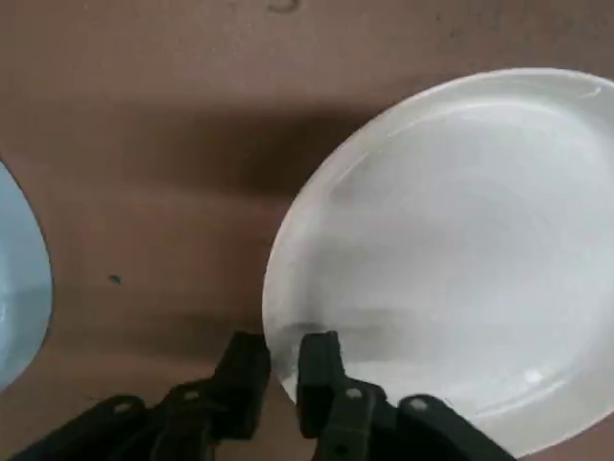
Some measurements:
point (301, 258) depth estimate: 6.0 inches.
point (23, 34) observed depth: 5.1 inches.
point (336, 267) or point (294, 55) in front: Point (294, 55).
